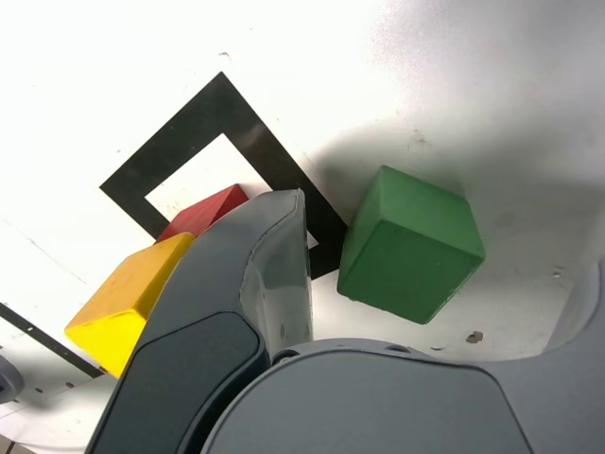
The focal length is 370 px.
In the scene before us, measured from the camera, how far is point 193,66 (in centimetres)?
14.7

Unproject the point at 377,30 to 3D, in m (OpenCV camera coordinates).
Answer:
(0.027, -0.068, 0.127)

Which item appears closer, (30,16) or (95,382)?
(30,16)

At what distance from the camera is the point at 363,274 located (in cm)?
13.7

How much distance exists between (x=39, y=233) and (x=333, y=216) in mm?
183

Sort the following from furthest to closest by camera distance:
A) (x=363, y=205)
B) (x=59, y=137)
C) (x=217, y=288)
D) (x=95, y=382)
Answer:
(x=95, y=382) > (x=59, y=137) > (x=363, y=205) > (x=217, y=288)

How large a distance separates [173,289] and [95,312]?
0.194 feet

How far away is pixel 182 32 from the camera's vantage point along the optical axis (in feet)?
0.458

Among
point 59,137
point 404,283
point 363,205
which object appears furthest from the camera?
point 59,137

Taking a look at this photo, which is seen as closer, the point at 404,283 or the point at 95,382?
the point at 404,283

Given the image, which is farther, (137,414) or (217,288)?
(217,288)

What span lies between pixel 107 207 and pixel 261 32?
128mm

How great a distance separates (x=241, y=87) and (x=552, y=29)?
109 mm

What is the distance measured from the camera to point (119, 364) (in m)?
0.133

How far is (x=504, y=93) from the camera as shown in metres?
0.130

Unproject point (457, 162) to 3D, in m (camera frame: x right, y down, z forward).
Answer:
(0.064, -0.026, 0.148)

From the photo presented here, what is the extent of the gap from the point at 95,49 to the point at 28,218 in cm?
12.4

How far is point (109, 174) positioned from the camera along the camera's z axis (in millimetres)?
187

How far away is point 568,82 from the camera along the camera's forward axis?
0.409 feet

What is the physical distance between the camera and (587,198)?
0.481ft

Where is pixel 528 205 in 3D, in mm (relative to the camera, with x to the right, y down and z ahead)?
(96, -9, 153)

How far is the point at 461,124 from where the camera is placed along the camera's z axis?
0.139 metres

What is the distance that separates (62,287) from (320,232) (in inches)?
7.56
